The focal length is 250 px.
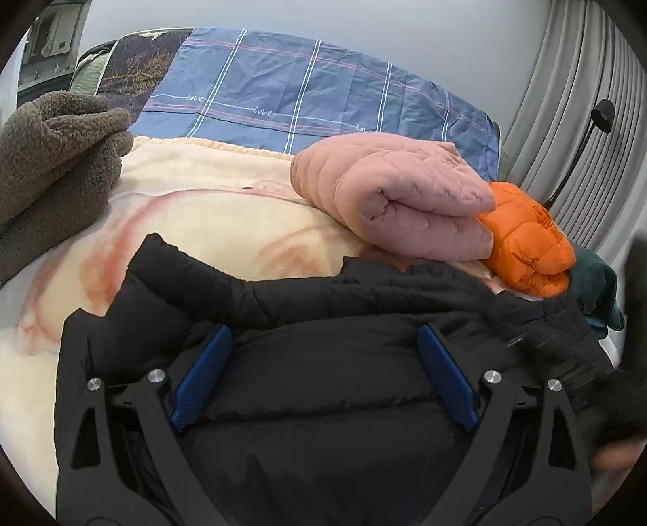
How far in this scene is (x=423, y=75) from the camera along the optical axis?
92.2cm

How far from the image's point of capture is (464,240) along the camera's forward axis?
0.267 m

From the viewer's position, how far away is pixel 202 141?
1.666 ft

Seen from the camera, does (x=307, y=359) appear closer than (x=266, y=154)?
Yes

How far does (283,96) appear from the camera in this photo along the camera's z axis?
73.8 cm

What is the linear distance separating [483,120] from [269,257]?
131.3cm

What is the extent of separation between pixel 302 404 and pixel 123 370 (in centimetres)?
9.1

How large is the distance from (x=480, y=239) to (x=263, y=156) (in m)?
0.475

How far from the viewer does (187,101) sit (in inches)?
24.34

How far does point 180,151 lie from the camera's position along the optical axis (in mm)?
455

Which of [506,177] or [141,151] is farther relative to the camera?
[506,177]

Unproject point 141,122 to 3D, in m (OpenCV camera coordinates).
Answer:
(-0.589, -0.435, 0.552)

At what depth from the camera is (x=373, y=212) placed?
0.687 feet

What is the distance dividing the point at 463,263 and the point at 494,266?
0.052m

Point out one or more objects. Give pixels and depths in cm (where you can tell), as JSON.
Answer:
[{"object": "teal garment", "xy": [599, 291]}, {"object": "pink quilted jacket", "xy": [396, 198], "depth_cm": 21.3}, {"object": "cream blanket", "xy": [202, 215], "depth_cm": 21.8}, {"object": "black puffer jacket", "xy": [283, 295], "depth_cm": 12.7}, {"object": "black lamp", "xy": [603, 113]}, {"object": "brown fleece", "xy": [53, 162]}]

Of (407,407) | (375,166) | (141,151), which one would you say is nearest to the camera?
(407,407)

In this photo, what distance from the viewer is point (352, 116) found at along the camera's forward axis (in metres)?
0.805

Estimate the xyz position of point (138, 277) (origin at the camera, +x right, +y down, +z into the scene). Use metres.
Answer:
(-0.098, 0.010, 0.105)
